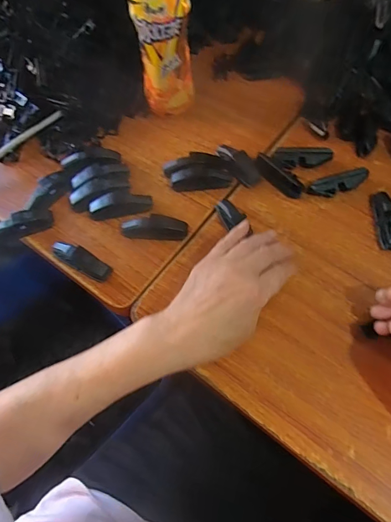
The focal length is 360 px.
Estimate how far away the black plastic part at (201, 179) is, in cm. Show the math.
Edges: (169, 181), (231, 176)
Real size ~ 7.5 cm
Size in pixels = sqrt((231 - 169)**2 + (181 - 176)**2) = 62 px
Depth = focal length * real size / size in pixels = 360 * 7.5 / 62 = 43.5 cm
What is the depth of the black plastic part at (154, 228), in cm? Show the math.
Edges: (121, 225), (188, 229)
Real size ~ 7.5 cm
Size in pixels = sqrt((188 - 121)**2 + (229 - 225)**2) = 67 px
Depth = focal length * real size / size in pixels = 360 * 7.5 / 67 = 40.3 cm
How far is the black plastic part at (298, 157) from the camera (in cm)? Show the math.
Edges: (271, 157), (332, 157)
Real size ~ 7.4 cm
Size in pixels = 332 - 271 = 61 px
Depth = focal length * real size / size in pixels = 360 * 7.4 / 61 = 43.7 cm
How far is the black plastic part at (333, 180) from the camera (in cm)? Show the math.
Edges: (306, 192), (369, 172)
Real size ~ 7.7 cm
Size in pixels = sqrt((369 - 306)**2 + (192 - 172)**2) = 66 px
Depth = focal length * real size / size in pixels = 360 * 7.7 / 66 = 42.0 cm
